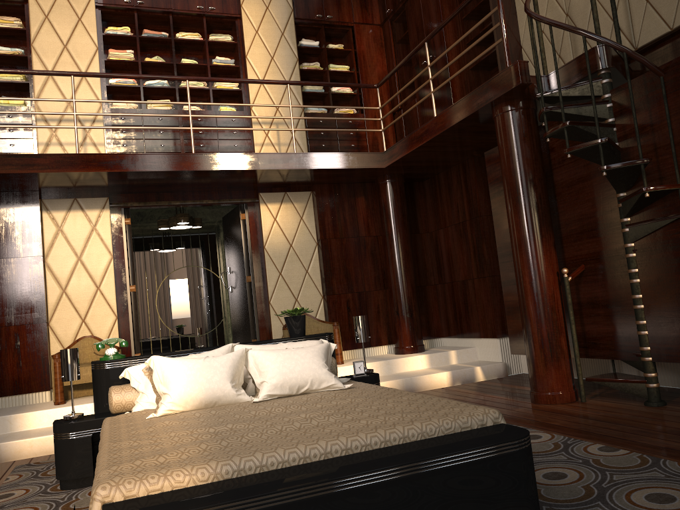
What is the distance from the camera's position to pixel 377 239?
661 cm

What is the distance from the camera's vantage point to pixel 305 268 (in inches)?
251

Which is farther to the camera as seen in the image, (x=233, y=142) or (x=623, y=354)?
(x=233, y=142)

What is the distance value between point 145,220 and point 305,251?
91.4 inches

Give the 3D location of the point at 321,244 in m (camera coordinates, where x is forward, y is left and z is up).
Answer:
(6.37, 0.20, 0.12)

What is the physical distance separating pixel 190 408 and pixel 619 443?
2166mm

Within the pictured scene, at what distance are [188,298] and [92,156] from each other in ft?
10.1

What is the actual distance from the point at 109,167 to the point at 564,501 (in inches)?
172

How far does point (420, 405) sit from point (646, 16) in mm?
3488

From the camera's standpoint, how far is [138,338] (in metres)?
5.85

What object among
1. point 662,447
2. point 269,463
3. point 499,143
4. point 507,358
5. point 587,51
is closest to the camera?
point 269,463

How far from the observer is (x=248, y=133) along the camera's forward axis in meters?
6.39

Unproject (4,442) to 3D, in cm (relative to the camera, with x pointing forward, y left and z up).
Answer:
(416, 237, -133)

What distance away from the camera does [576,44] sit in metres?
4.89

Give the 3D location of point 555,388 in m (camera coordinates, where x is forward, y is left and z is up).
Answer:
(4.12, -1.51, -0.93)

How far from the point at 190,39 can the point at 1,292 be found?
10.6 feet

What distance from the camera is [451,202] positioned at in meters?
6.36

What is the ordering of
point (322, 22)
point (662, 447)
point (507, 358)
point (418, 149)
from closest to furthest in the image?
point (662, 447) → point (418, 149) → point (507, 358) → point (322, 22)

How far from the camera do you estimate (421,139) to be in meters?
5.30

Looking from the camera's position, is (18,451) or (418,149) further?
(418,149)

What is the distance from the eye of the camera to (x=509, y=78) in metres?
4.11

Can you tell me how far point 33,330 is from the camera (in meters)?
5.30

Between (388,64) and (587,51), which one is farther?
(388,64)
